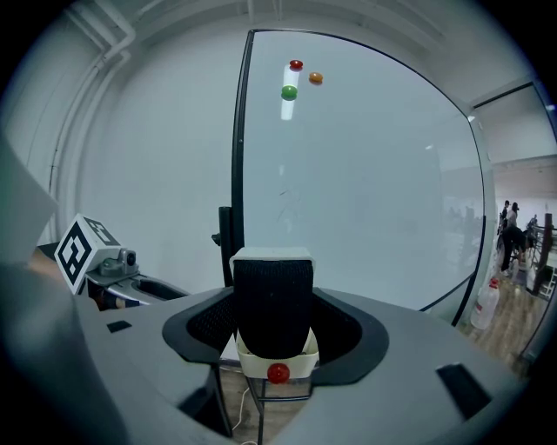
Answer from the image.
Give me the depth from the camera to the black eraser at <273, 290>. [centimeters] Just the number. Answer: 8.6
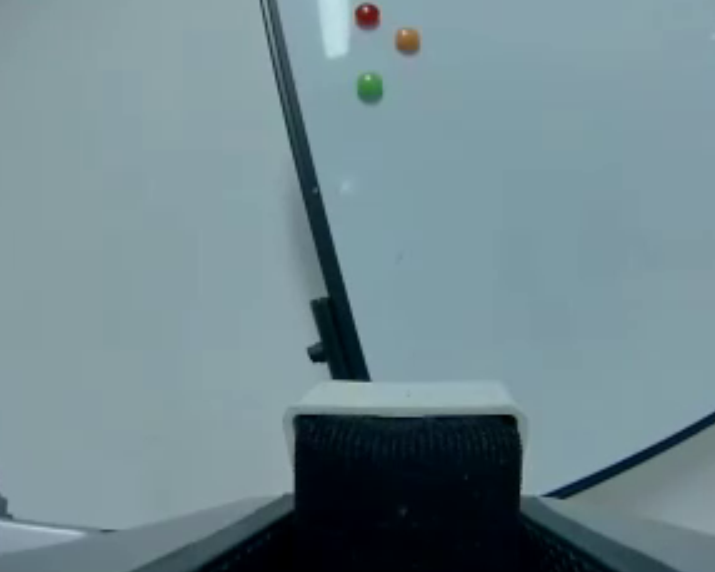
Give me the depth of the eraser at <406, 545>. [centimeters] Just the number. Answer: 7.9
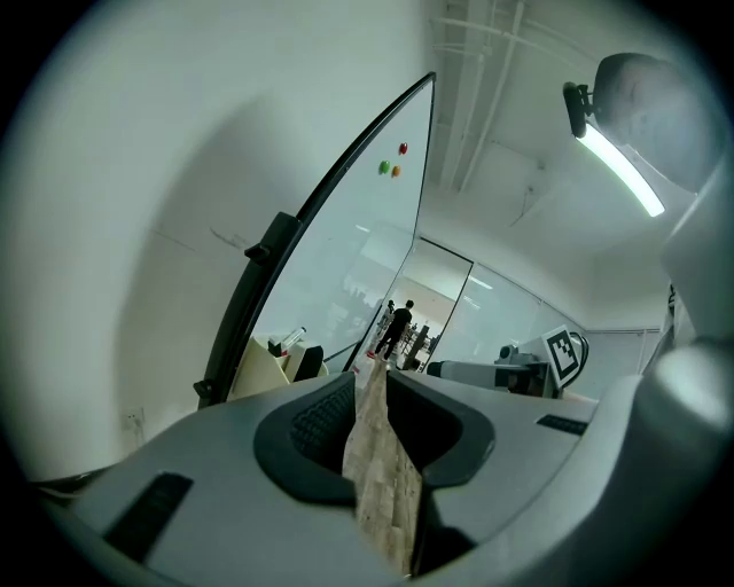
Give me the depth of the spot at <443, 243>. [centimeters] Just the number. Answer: 230.9
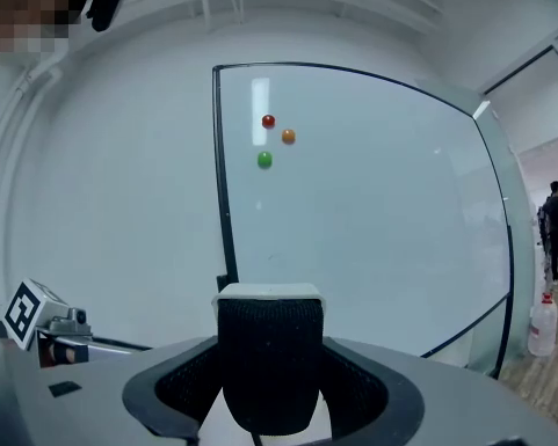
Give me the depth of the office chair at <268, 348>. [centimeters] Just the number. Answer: 7.4
